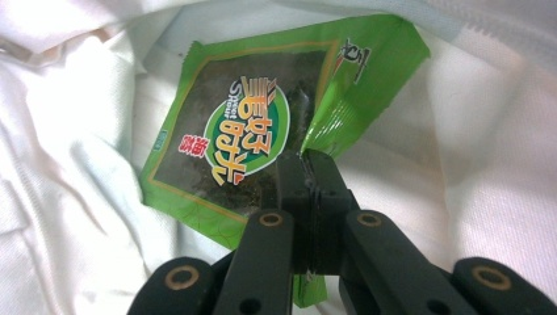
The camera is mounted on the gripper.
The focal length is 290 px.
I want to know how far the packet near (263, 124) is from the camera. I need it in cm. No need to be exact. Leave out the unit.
12

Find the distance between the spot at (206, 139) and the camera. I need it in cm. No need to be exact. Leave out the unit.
14

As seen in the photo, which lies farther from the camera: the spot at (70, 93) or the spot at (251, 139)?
spot at (70, 93)

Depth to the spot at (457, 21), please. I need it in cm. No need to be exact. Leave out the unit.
11

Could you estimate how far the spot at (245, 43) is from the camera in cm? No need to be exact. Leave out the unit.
15

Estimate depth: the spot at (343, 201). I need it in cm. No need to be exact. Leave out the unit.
8

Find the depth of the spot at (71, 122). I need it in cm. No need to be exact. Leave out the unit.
15

